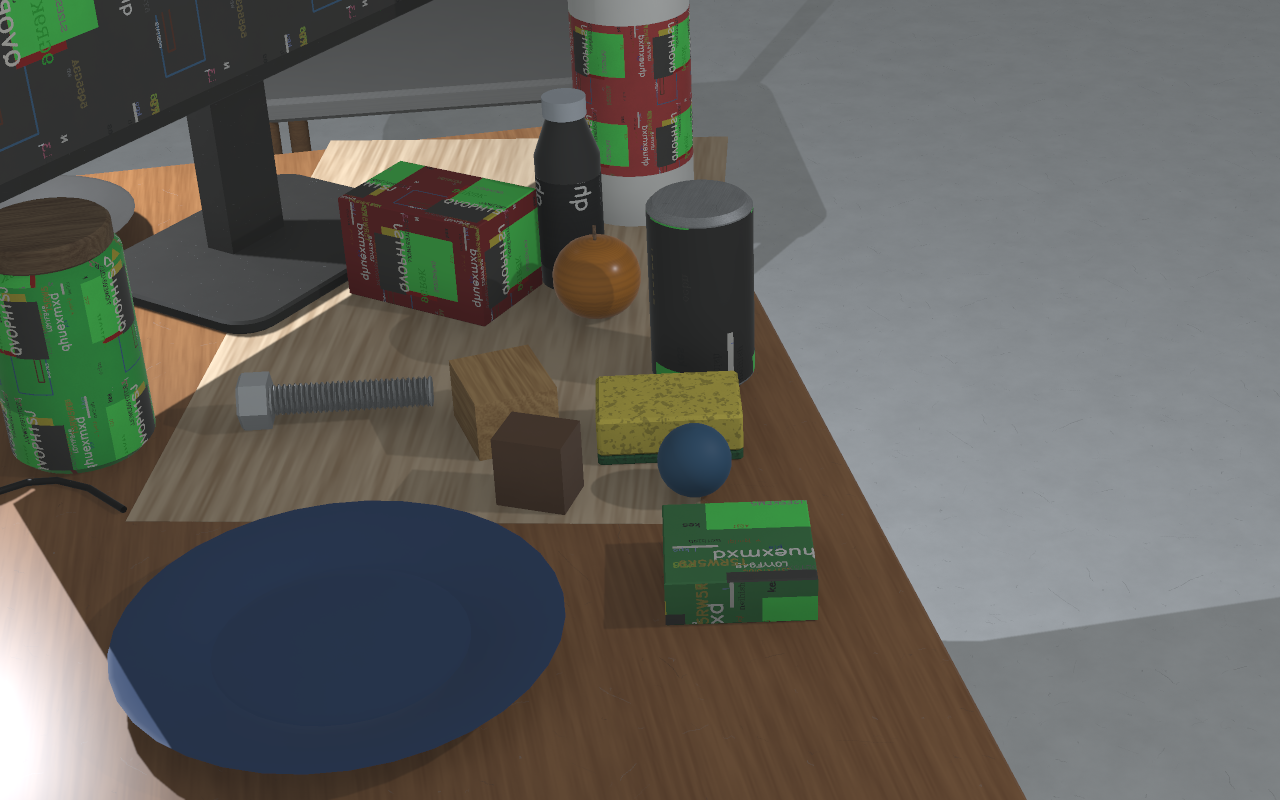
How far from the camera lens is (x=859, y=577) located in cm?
104.3

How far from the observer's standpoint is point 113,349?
1.141 meters

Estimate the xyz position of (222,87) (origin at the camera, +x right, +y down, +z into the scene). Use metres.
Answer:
(-0.289, -0.216, 1.341)

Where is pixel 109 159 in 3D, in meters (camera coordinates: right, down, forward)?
(-0.932, -0.422, 3.402)

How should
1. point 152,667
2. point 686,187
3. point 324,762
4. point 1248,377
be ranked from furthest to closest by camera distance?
point 1248,377
point 686,187
point 152,667
point 324,762

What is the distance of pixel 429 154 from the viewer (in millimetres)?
1582

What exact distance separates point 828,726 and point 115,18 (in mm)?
663

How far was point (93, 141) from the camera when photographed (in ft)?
4.110

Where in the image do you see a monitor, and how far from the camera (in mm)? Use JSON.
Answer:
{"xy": [160, 77], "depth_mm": 1289}

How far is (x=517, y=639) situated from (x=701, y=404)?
22.4cm

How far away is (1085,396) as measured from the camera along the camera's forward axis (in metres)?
2.554

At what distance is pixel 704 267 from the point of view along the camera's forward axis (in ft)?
3.845

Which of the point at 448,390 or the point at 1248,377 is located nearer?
the point at 448,390

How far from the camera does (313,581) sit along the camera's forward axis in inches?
41.44

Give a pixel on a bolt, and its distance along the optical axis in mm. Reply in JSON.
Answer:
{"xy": [322, 397], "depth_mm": 1199}

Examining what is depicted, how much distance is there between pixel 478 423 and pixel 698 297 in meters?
0.156

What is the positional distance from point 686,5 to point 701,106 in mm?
2136

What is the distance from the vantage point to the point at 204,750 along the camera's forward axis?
0.915m

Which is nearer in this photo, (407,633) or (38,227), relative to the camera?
(407,633)
